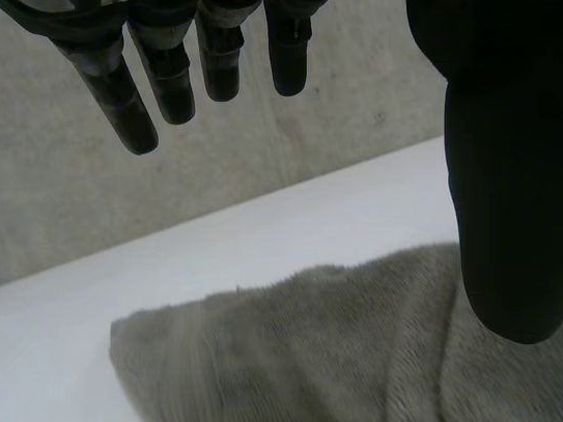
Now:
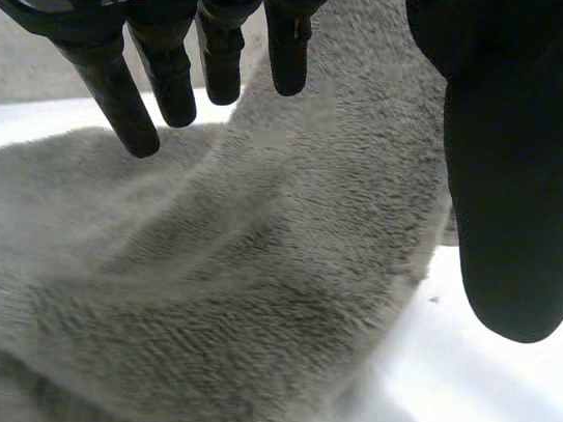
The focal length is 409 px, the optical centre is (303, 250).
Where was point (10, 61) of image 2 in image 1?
[183, 187]
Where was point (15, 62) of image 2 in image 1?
[186, 187]
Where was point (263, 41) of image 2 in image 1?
[386, 116]
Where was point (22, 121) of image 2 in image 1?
[199, 238]
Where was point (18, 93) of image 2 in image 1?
[189, 212]
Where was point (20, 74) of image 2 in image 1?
[190, 196]
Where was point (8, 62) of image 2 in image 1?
[181, 189]
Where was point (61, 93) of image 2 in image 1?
[221, 204]
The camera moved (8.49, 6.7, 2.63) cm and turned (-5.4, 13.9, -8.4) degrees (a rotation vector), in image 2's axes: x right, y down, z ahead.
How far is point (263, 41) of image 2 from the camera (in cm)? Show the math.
Match in image 1: (386, 116)
Lens distortion: small
With the camera's turn undone = (386, 116) rotated by (5.4, -13.9, 8.4) degrees = (309, 82)
Shift in x = 309 − 263 = 46 px
Pixels from centre = 309 − 303 = 6 px
Depth = (focal length × move right − pixels from centre × move ahead) / shift = (409 × 8.49 − 6 × 2.63) / 46 = (3472.41 − 15.78) / 46 = 3456.63 / 46 = 75.1 cm
